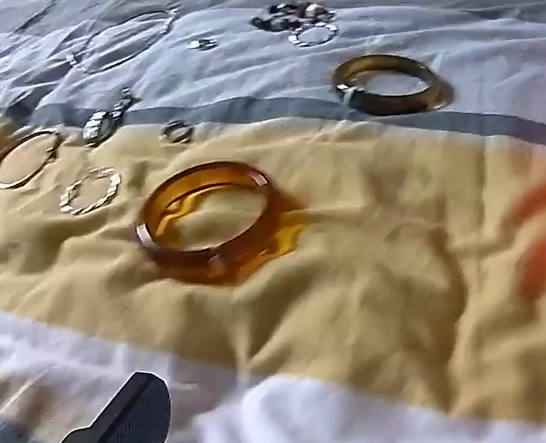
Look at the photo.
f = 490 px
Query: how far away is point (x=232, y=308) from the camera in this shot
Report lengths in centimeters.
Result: 21.1 centimeters
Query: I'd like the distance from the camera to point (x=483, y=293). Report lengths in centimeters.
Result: 19.6 centimeters
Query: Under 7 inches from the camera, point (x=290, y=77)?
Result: nope
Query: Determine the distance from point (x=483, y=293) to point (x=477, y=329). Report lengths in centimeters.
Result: 1.9 centimeters
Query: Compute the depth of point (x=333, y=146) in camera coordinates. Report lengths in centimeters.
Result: 27.8 centimeters
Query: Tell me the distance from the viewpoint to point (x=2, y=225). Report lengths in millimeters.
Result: 288 millimeters
